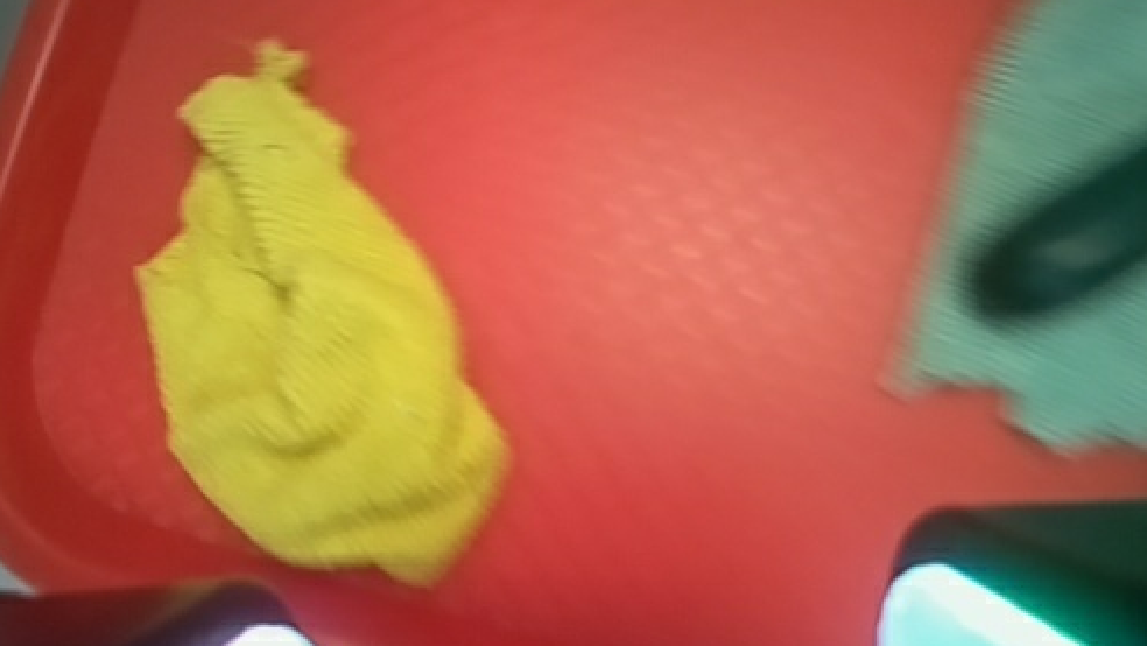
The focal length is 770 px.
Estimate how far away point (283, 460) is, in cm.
14.5
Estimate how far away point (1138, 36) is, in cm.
17.6
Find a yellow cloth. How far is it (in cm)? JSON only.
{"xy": [327, 423], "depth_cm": 13.8}
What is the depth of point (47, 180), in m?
0.17
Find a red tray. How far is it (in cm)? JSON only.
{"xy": [646, 40], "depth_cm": 18.2}
